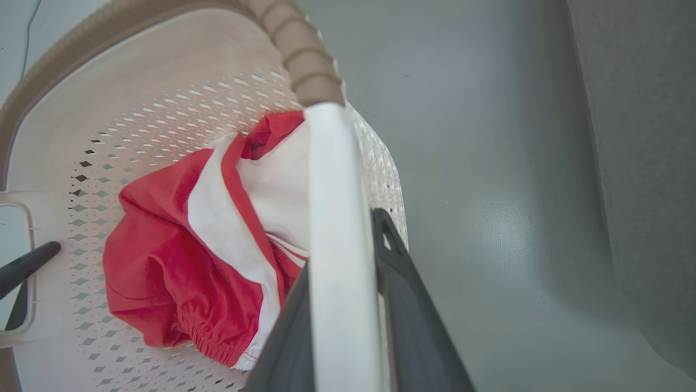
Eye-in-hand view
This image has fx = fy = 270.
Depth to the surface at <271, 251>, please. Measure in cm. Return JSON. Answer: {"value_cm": 16.4}
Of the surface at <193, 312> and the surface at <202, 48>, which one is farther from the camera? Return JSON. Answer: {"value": "surface at <193, 312>"}
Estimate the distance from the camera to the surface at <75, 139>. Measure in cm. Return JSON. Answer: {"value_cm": 16.2}
